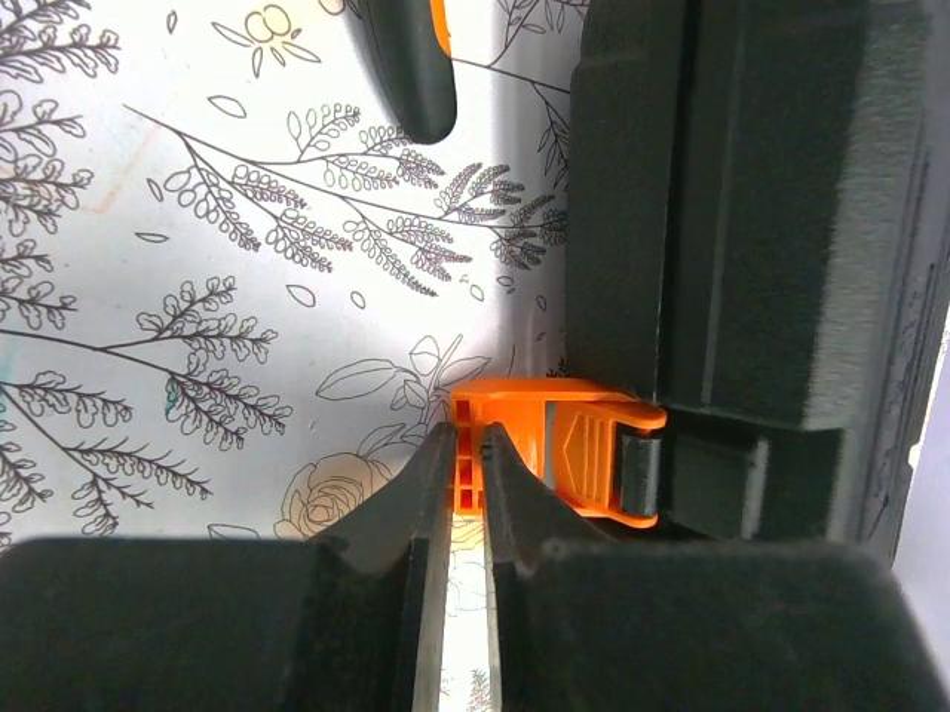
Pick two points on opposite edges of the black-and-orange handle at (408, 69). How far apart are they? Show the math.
Physical size ≈ 1.5 cm
Opposite edges: (378, 75), (451, 62)
Size in pixels = √((451 - 378)² + (75 - 62)²) = 74 px
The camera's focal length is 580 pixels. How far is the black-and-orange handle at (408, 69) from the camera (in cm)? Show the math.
Depth = focal length · physical size / size in pixels = 580 · 1.5 / 74 = 11.8 cm
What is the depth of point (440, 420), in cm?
14.9
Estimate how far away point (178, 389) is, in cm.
10.6
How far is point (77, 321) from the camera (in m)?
0.094
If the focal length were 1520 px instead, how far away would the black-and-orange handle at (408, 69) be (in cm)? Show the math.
Depth = focal length · physical size / size in pixels = 1520 · 1.5 / 74 = 30.8 cm
